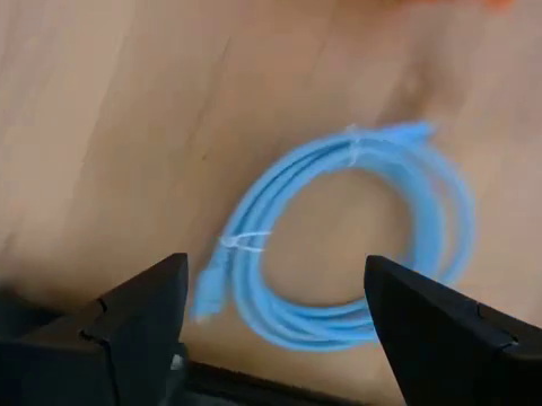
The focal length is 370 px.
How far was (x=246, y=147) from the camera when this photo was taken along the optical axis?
0.203m

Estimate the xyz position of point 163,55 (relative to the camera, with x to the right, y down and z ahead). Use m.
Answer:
(-0.054, -0.074, 0.180)

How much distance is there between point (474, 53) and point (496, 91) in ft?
0.096

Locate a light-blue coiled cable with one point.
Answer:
(351,237)

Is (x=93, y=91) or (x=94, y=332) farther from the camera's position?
(x=93, y=91)

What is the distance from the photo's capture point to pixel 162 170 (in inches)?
7.68

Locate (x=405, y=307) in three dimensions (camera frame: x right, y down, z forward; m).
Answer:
(0.031, 0.024, 0.087)

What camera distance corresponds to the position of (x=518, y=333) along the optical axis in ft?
0.217

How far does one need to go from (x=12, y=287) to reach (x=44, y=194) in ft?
0.189

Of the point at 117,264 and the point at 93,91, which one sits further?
the point at 117,264

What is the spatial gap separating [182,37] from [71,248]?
12.8cm

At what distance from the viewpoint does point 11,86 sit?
166 millimetres

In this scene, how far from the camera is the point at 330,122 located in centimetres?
21.2

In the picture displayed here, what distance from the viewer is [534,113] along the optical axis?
0.247m

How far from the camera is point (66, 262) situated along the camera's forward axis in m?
0.195

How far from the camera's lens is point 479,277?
0.900 ft

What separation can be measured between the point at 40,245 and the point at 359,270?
193 millimetres

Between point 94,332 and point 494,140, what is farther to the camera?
point 494,140
